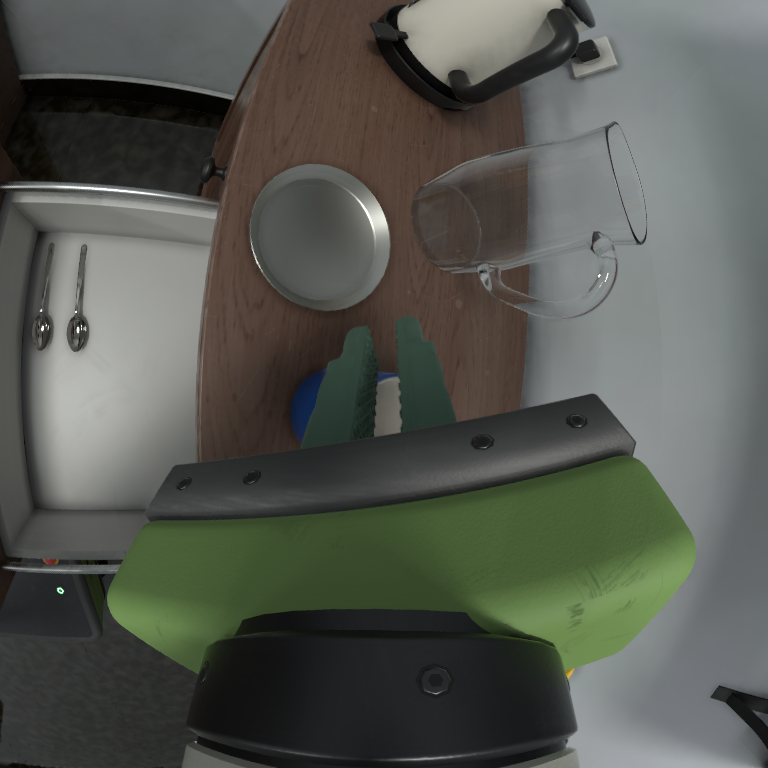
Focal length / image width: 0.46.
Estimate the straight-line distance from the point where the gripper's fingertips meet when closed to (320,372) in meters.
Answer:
0.115

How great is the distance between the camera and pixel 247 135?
0.232 metres

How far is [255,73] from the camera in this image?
0.423 m

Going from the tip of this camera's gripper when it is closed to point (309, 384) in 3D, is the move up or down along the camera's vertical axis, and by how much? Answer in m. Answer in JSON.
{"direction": "down", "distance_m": 0.022}

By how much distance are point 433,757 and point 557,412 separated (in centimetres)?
6.6

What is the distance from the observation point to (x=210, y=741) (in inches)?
0.95

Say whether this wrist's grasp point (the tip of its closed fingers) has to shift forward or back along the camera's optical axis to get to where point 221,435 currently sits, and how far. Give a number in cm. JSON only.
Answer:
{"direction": "forward", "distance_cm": 7.0}

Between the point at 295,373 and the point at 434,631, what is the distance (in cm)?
26.6

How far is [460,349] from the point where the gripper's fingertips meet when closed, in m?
0.232

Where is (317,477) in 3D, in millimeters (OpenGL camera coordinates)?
(-14, -19, -70)

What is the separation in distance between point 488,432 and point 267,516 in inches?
1.89

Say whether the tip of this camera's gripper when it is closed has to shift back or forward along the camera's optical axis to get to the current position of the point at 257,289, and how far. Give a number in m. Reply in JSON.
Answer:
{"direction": "forward", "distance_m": 0.075}

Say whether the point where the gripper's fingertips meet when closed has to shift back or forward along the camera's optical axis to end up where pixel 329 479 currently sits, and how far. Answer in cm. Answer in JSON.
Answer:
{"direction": "back", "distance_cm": 11.6}

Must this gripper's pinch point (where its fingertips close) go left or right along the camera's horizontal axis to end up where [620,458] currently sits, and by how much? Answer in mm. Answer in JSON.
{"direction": "right", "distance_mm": 41}

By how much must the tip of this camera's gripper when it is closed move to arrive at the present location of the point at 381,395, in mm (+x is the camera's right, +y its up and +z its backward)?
(-4, -31, -111)

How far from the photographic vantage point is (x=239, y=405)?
0.856 ft

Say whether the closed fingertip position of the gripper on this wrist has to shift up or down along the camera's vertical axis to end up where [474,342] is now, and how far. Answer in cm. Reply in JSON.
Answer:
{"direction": "up", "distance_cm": 2.8}

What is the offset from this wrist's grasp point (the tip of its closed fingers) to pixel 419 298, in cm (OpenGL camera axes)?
(3.5, 6.6, -17.1)

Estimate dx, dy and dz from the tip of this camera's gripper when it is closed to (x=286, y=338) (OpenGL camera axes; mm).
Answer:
(-80, 15, -94)

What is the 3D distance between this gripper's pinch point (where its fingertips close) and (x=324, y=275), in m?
0.138
